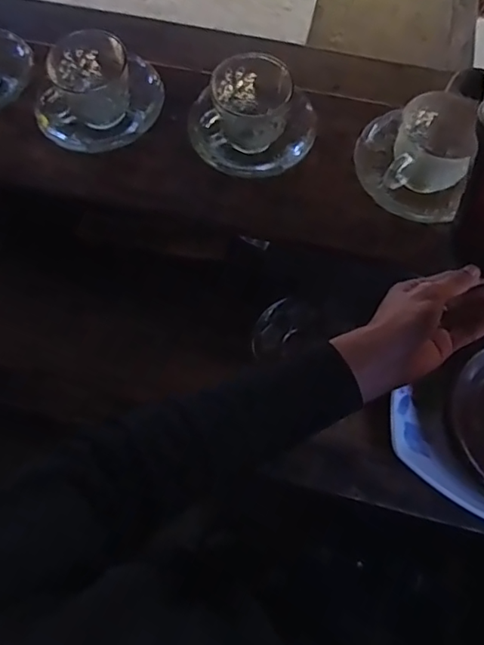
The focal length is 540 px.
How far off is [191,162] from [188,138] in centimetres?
3.1

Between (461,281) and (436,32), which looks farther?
(436,32)

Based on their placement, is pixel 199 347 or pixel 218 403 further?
pixel 199 347

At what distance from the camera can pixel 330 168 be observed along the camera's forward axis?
1.850 ft

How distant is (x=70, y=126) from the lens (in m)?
0.569

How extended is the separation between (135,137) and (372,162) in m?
0.253

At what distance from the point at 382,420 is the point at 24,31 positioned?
822 mm

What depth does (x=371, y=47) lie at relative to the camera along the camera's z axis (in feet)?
3.219

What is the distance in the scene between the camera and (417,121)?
53.6cm

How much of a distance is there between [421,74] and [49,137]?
53.6 centimetres

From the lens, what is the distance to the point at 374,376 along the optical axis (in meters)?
0.432

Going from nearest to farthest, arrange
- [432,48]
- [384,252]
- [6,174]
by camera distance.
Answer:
[384,252] < [6,174] < [432,48]

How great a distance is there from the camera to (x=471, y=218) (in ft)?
1.528

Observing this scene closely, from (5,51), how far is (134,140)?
19.6 centimetres

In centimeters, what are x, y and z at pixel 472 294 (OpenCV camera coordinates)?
(20.5, -2.5, 48.3)

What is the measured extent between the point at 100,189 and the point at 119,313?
0.150m

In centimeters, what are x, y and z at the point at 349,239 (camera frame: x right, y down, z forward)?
(10.9, -8.4, 54.4)

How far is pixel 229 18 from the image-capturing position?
205.2 centimetres

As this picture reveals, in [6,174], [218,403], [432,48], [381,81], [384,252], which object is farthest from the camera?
[432,48]

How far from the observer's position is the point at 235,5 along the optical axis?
6.621 feet

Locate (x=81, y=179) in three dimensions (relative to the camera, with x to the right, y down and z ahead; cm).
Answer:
(-17.0, -15.2, 55.9)

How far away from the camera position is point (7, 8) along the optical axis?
842 mm
